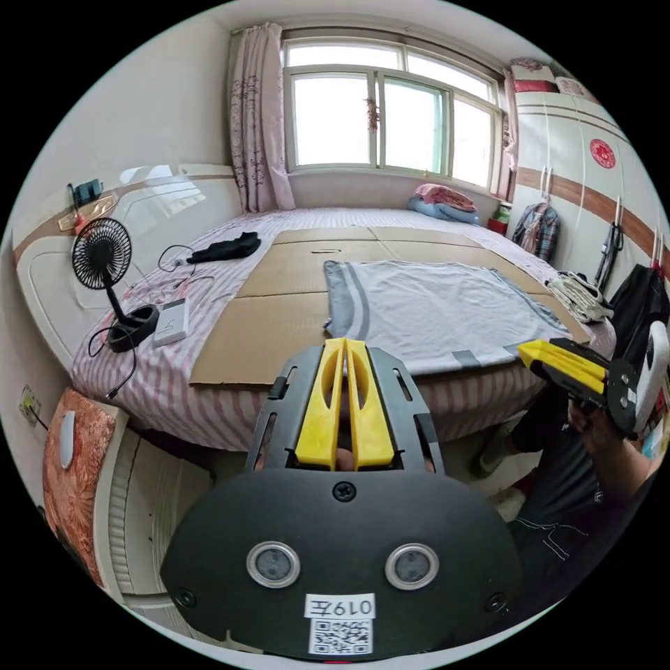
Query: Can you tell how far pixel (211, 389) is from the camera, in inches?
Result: 12.9 in.
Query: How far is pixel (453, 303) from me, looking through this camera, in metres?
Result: 0.493 m.
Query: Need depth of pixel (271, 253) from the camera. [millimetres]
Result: 820 mm.
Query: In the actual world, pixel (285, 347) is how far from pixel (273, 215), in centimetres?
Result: 192.5 cm.
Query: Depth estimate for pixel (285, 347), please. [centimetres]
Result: 37.7 cm.
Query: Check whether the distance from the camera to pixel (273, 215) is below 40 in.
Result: No.
